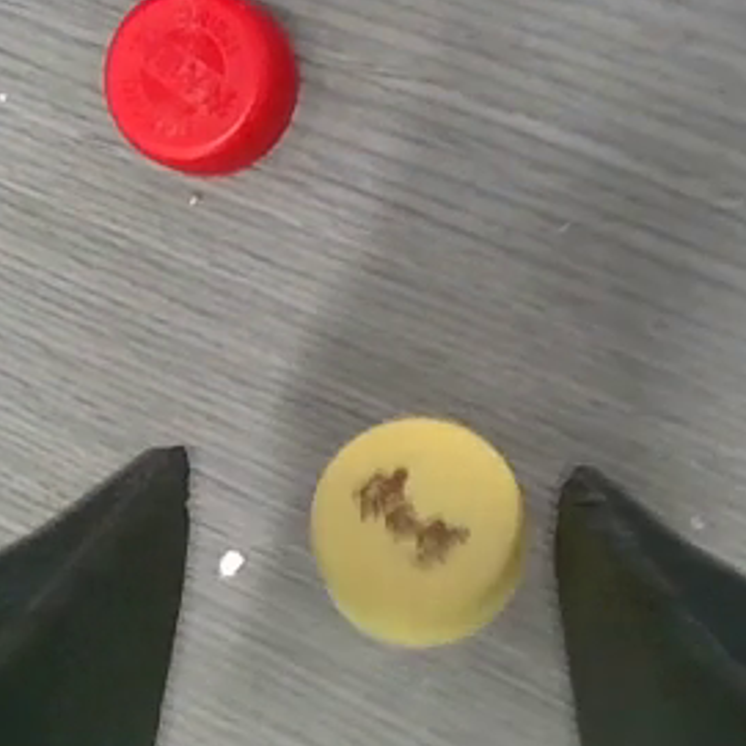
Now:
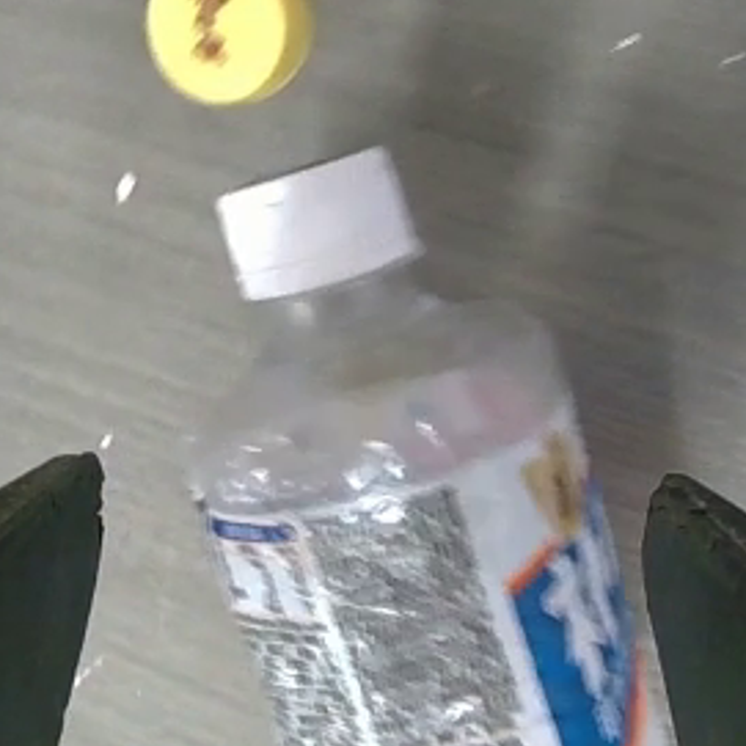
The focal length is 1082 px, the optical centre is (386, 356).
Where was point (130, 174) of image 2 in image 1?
[238, 554]
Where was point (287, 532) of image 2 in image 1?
out of view
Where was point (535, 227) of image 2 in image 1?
hidden
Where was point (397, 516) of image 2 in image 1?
out of view
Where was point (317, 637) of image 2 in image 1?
out of view
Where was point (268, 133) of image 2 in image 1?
hidden
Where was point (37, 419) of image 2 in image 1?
out of view
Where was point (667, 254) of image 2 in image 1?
out of view
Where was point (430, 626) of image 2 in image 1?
out of view
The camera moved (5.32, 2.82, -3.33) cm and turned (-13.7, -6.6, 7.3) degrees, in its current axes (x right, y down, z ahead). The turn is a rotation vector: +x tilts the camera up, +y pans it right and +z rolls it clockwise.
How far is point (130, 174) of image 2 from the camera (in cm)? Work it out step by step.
Same point in image 1: (238, 554)
Lens distortion: small
With the camera's turn undone = (238, 554) rotated by (13.7, 6.6, -7.3) degrees = (375, 302)
Parallax in x = 375 - 130 = 245 px
Pixels from centre = 375 - 386 = -11 px
Depth = (focal length × move right - pixels from centre × move ahead) / parallax = (1082 × 5.32 - (-11) × (-3.33)) / 245 = (5756.24 - 36.63) / 245 = 5719.61 / 245 = 23.3 cm
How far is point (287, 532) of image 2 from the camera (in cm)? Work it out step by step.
Same point in image 1: out of view, so can't triangulate
Depth by eye ≈ 16.6 cm
